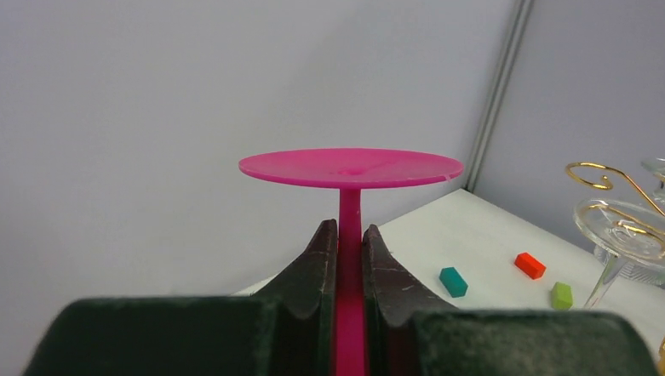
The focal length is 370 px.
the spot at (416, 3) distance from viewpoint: 618 millimetres
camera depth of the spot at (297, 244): 677 millimetres
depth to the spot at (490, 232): 824 millimetres
